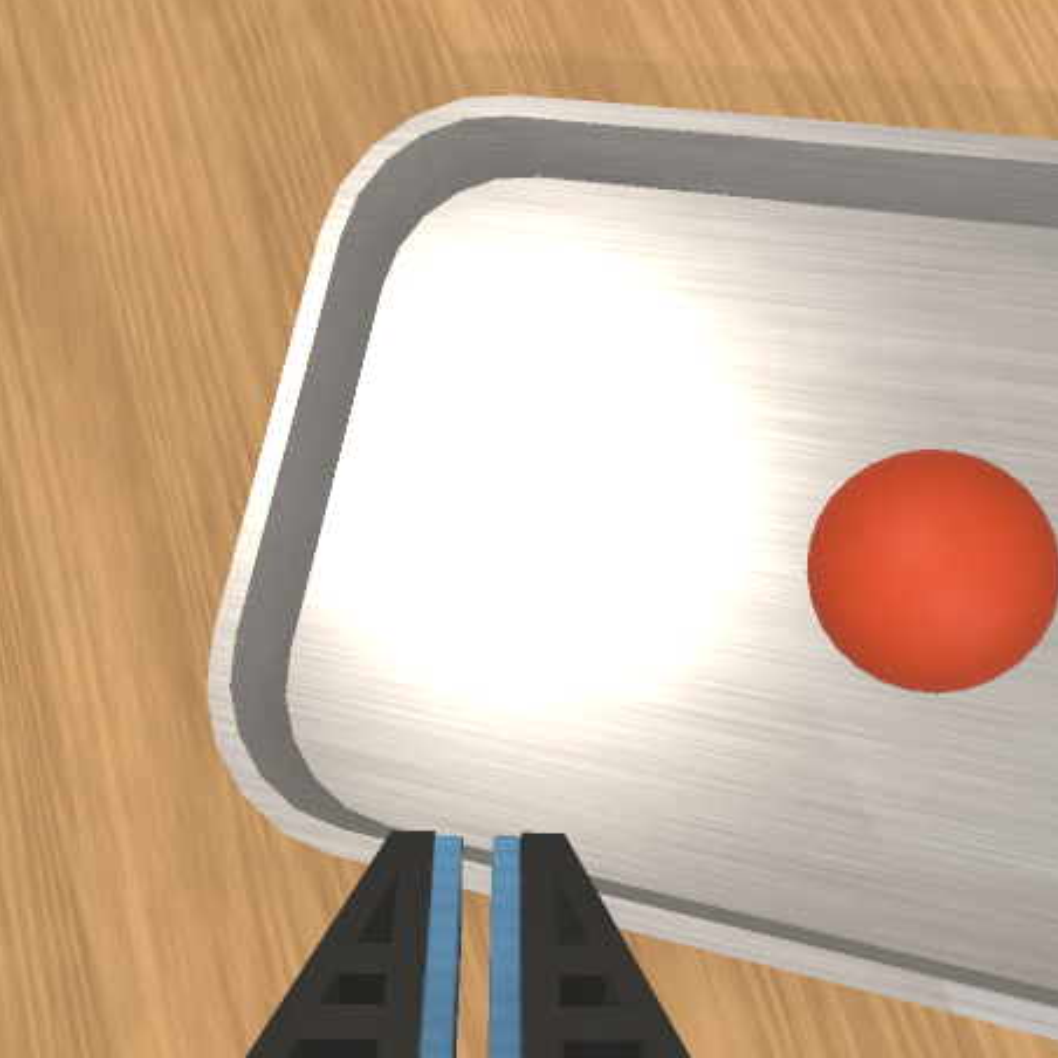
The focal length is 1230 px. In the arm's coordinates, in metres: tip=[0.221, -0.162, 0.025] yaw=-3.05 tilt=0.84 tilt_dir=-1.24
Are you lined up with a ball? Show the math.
Ball: pixel (935, 572)
Spot straight below the gripper: (653, 834)
Offset right in the image ≈ 0.047 m
Offset up in the image ≈ 0.040 m
Image right, in the arm's axes = (cos(yaw), sin(yaw)) = (cos(-3.05), sin(-3.05)) = (-0.996, -0.091)
Image up, in the arm's axes = (-sin(yaw), cos(yaw)) = (0.091, -0.996)
Move = offset right * image right + offset up * image up = 0.047 * (-0.996, -0.091) + 0.040 * (0.091, -0.996) = (-0.043, -0.044) m
Target = tip + move = (0.221, -0.162) + (-0.043, -0.044) = (0.178, -0.206) m
Distance to move = sqrt((-0.043)^2 + (-0.044)^2) = 0.062 m
Lined up (within 0.02 m)? 0.062 >= 0.02, so no
